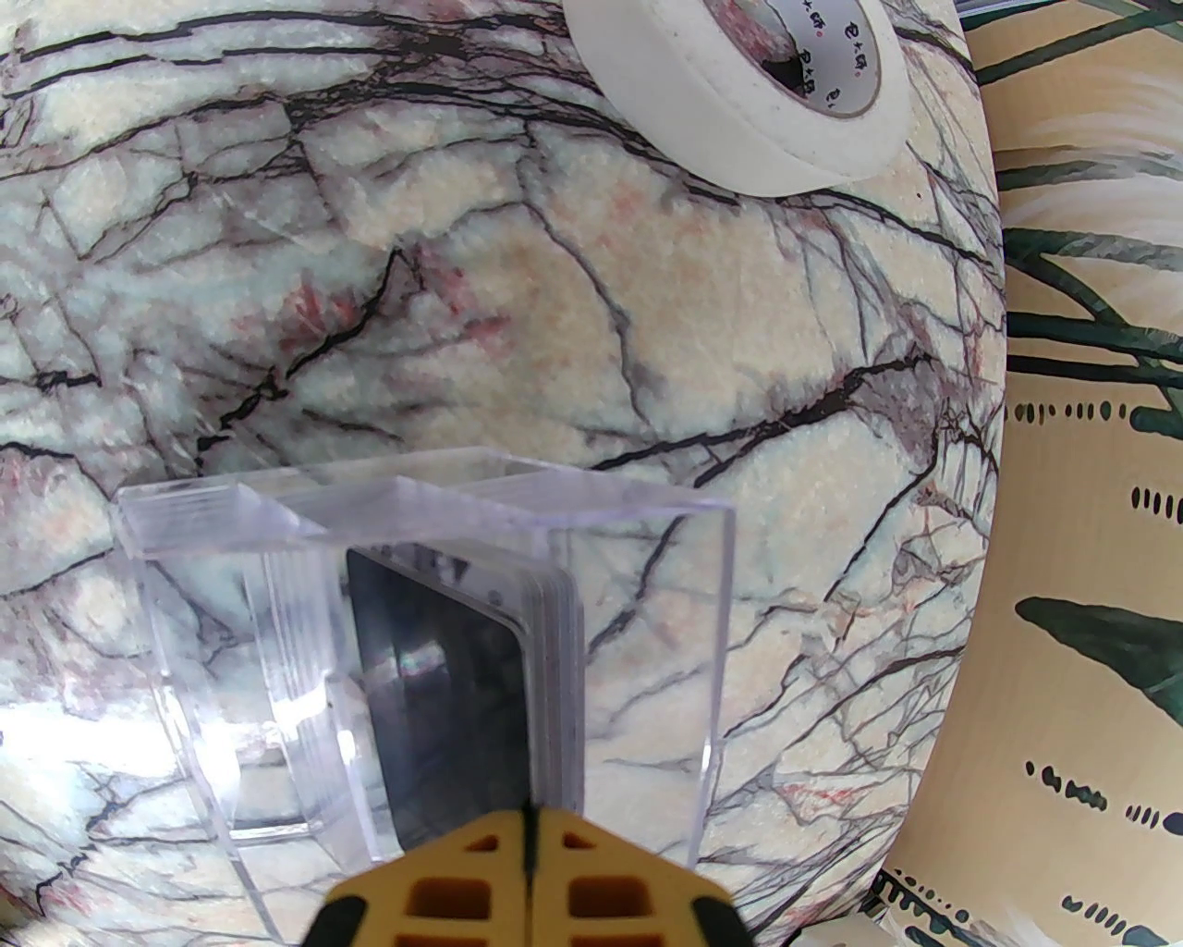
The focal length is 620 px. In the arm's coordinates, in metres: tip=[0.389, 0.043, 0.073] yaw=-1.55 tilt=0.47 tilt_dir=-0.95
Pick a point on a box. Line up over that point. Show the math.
Box: pixel (638, 593)
Spot straight below the gripper: (546, 784)
Gap right in the picture ≈ 0.059 m
Gap up in the picture ≈ -0.004 m
Picture right, in the arm's axes = (cos(yaw), sin(yaw)) = (cos(-1.55), sin(-1.55)) = (0.021, -1.000)
Picture up, in the arm's axes = (-sin(yaw), cos(yaw)) = (1.000, 0.021)
Move = gap right × picture right + gap up × picture up = 0.059 × (0.021, -1.000) + (-0.004) × (1.000, 0.021) = (-0.003, -0.059) m
Target = tip + move = (0.389, 0.043) + (-0.003, -0.059) = (0.386, -0.016) m
Distance to move = √((-0.003)² + (-0.059)²) = 0.059 m
Lined up to begin with (within 0.02 m)? 0.059 ≥ 0.02, so no
